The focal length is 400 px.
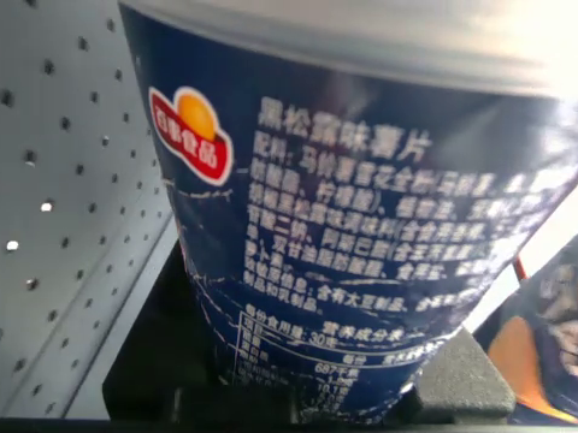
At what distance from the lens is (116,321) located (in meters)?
0.238

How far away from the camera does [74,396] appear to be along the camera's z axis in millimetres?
207

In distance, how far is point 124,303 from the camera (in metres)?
0.247

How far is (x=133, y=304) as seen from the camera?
0.255 metres
